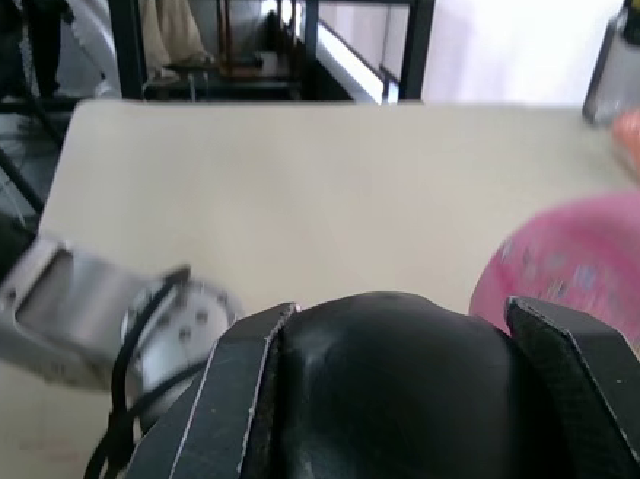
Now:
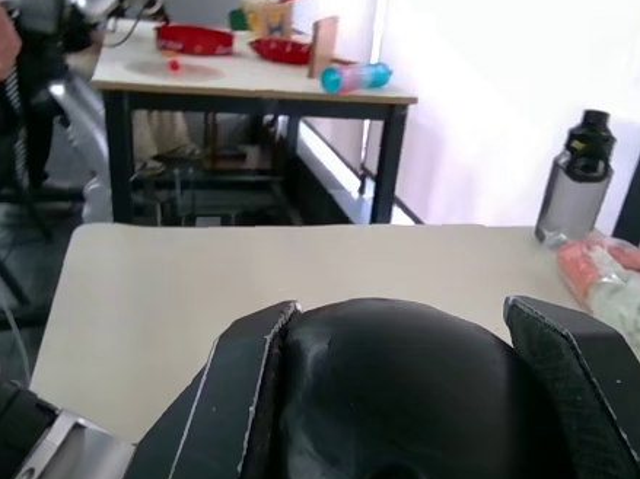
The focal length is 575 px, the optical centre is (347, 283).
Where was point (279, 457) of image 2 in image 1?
on the gripper
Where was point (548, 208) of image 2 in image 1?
[600, 82]
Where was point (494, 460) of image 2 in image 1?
on the gripper
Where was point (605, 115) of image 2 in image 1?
out of view
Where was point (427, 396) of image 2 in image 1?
on the gripper
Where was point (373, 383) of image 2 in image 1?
on the gripper
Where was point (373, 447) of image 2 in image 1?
on the gripper
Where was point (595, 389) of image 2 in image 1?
on the gripper
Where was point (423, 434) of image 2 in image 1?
on the gripper
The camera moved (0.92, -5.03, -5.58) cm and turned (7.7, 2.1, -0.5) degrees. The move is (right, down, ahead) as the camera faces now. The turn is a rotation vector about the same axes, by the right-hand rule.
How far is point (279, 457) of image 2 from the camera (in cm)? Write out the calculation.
In image 1: it moves with the camera, so can't triangulate
Depth by eye ≈ 7.1 cm
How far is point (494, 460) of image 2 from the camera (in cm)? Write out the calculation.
In image 1: it moves with the camera, so can't triangulate
Depth by eye ≈ 6.6 cm
